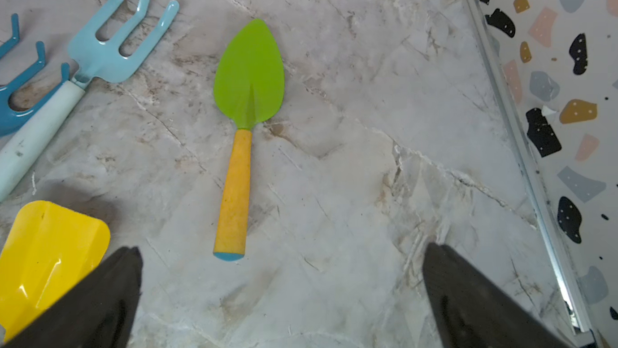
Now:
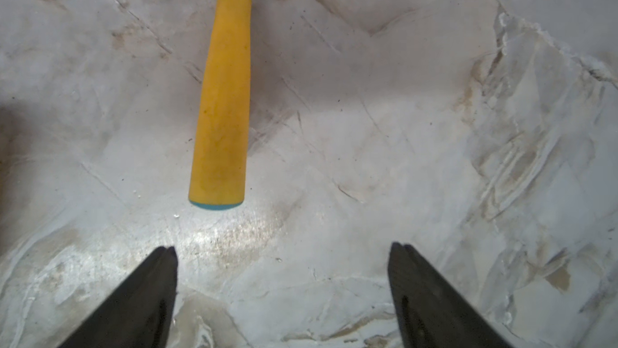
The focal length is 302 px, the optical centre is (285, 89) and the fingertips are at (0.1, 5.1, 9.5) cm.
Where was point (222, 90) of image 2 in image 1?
[235, 188]
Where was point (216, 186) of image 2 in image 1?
[230, 242]
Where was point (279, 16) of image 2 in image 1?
[266, 149]
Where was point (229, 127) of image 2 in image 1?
[238, 209]
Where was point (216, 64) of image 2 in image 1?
[232, 174]
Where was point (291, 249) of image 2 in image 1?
[274, 307]
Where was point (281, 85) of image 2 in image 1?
[267, 189]
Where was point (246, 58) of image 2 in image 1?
[248, 171]
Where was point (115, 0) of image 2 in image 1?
[179, 142]
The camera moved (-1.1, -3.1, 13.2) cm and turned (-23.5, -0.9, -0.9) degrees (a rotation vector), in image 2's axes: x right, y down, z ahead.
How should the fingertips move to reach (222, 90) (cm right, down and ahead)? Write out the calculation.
In image 1: (235, 188)
Lens distortion: small, but non-square pixels can throw off triangulation
Depth by eye ~ 13.7 cm
Right of the camera = (x - centre x) * depth / focal length = (222 - 285) * 13.7 / 302 = -2.9 cm
Down from the camera = (y - centre y) * depth / focal length = (90 - 89) * 13.7 / 302 = 0.0 cm
Offset = (right, down, depth) - fingertips = (-2.9, 0.0, 13.7) - (0.1, 5.1, 9.5) = (-3.0, -5.1, 4.2) cm
Between the fingers? no
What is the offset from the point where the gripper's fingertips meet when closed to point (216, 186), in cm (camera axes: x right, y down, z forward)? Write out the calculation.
In image 1: (230, 242)
Lens distortion: small, but non-square pixels can throw off triangulation
Depth by eye ~ 13.0 cm
Right of the camera ~ -3.0 cm
Down from the camera ~ 3.9 cm
Offset = (right, down, depth) - fingertips = (-3.0, 3.9, 13.0) - (0.1, 5.1, 9.5) = (-3.1, -1.2, 3.5) cm
Between the fingers? no
